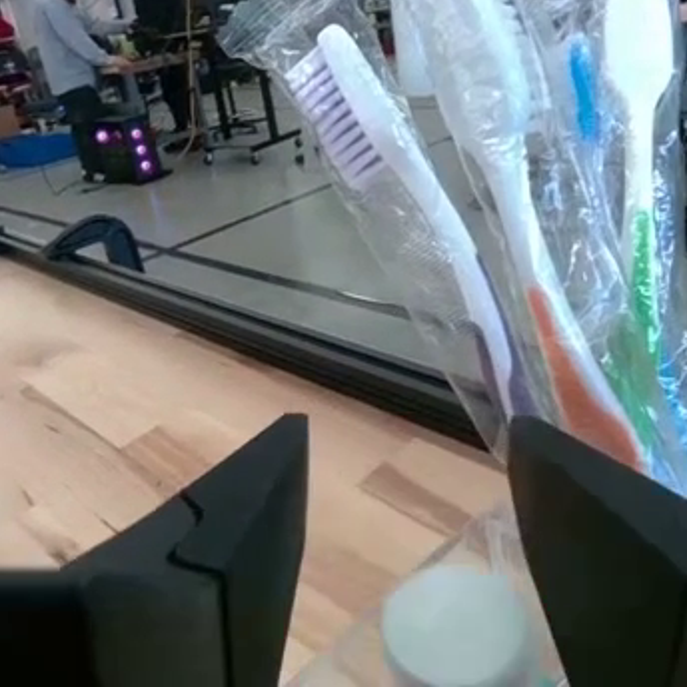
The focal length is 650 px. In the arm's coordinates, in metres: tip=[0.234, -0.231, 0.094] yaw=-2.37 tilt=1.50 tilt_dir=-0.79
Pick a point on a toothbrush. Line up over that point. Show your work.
Toothbrush: at (372, 146)
Where the gripper would land: (435, 625)
Error right in the picture ~ 0.001 m
Error up in the picture ~ 0.037 m
Picture right, in the arm's axes = (cos(yaw), sin(yaw)) = (cos(-2.37), sin(-2.37)) = (-0.717, -0.697)
Picture up, in the arm's axes = (-sin(yaw), cos(yaw)) = (0.697, -0.717)
Move = error right * picture right + error up * picture up = 0.001 * (-0.717, -0.697) + 0.037 * (0.697, -0.717) = (0.025, -0.027) m
Target = tip + move = (0.234, -0.231) + (0.025, -0.027) = (0.259, -0.258) m
Length of the move = sqrt(0.025**2 + (-0.027)**2) = 0.037 m
Lined up already (within 0.02 m)? 0.037 >= 0.02, so no
